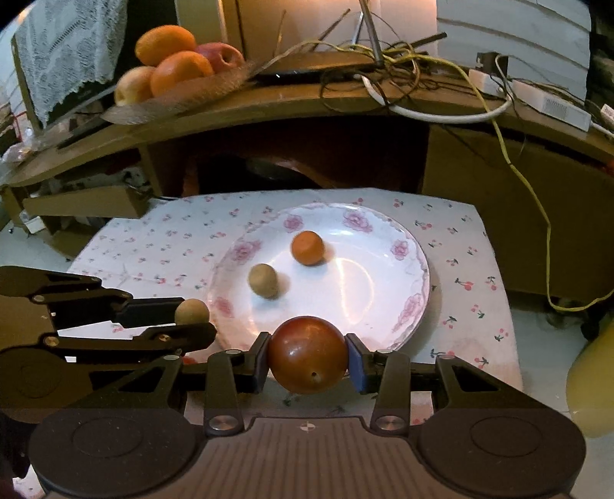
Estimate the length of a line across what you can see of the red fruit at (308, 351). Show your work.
Actual span ≈ 3.7 cm
Edge pixels: (308, 315), (308, 394)
Span in pixels = 394 - 315 = 79 px
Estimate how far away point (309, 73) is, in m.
0.333
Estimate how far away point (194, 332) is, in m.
0.157
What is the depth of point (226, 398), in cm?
6.6
